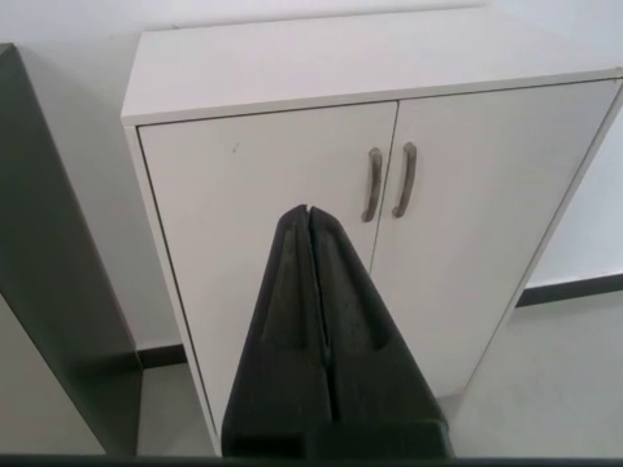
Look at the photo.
**Question:** What's the z-distance of the handles located at (374,183) from the camera? A rough figure will do. Use a full sentence.
**Answer:** The handles located at (374,183) is at a depth of 47 centimeters.

**Question:** The point at (528,359) is how far from the camera? A rough figure will do. Use a full sentence.
**Answer:** Seen from the camera, the point at (528,359) lies at a depth of 112 centimeters.

**Question:** closer one? the point at (165,222) / the point at (16,75)
Use a full sentence.
**Answer:** When the point at (165,222) and the point at (16,75) are compared by distance to the camera, the closer is the point at (165,222).

**Question:** So how far away from us is the point at (188,435) in this picture? A rough figure will do. Use a full sentence.
**Answer:** The point at (188,435) sits 94 centimeters from the camera.

